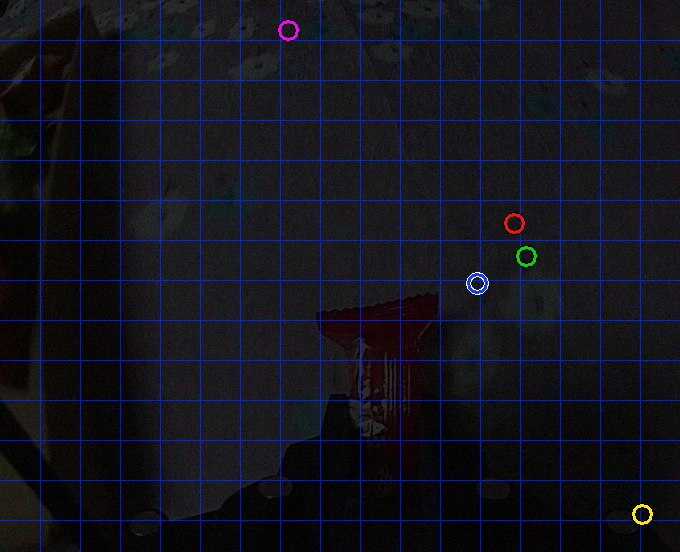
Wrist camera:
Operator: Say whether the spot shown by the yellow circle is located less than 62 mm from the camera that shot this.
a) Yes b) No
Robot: b
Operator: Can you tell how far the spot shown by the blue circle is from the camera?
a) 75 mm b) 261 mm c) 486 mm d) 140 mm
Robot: d
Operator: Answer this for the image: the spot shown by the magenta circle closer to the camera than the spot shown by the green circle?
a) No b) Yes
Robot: a
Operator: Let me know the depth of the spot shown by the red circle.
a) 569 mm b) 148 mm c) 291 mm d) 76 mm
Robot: b
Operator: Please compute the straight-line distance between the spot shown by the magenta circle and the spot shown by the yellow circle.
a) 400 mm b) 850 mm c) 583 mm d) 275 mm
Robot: d
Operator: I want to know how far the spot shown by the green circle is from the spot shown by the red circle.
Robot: 14 mm
